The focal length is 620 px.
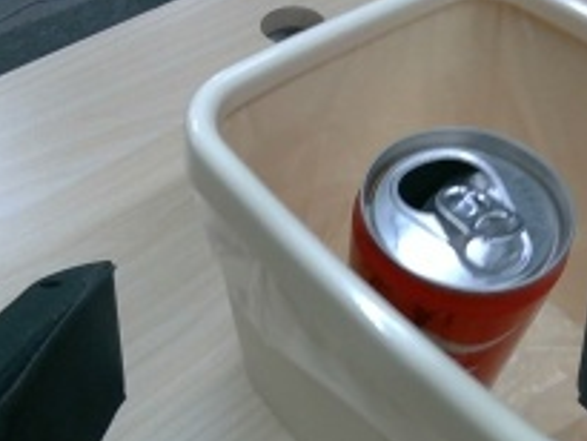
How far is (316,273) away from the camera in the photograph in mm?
146

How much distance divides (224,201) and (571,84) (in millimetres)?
154

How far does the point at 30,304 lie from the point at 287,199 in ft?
0.52

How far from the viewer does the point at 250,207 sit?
15.8 centimetres

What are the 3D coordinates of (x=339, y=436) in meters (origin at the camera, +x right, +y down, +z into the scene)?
(0.017, 0.079, 0.222)

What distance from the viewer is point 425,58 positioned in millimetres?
250

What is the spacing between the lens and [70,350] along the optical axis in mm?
80

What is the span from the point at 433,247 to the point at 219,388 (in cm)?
16.9

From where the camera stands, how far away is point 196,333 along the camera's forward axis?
307mm

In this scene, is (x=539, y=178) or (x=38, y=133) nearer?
(x=539, y=178)

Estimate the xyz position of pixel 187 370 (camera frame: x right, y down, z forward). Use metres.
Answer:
(-0.050, 0.072, 0.294)

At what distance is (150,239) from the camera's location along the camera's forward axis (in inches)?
13.49

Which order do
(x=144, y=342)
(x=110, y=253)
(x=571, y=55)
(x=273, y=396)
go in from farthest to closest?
(x=110, y=253), (x=144, y=342), (x=273, y=396), (x=571, y=55)

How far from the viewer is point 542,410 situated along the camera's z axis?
0.27m

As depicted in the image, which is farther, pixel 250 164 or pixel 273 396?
pixel 273 396

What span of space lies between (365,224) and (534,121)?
140mm

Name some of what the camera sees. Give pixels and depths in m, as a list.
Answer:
- bin [302, 95]: 0.214 m
- can [462, 250]: 0.151 m

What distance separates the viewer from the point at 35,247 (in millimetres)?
338
